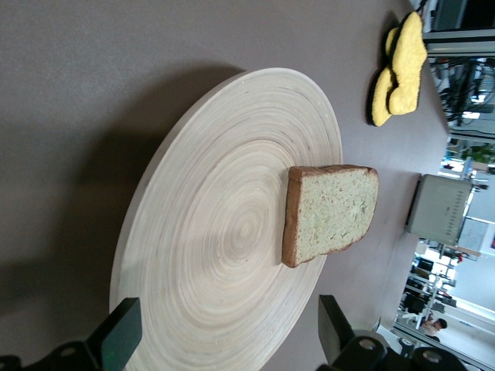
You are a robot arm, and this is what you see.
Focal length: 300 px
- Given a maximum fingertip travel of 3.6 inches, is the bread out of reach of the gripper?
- yes
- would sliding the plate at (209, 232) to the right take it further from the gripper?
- no
